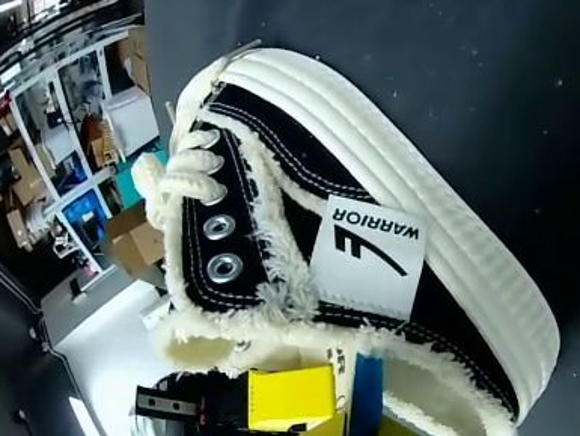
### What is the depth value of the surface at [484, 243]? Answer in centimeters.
9.1 cm

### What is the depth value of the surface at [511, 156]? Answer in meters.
0.086 m

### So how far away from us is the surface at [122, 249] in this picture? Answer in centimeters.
181.6 cm

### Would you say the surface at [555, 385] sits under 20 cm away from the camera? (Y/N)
Y

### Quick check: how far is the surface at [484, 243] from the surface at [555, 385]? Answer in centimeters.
8.5 cm

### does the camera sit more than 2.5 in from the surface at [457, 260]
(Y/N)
Y

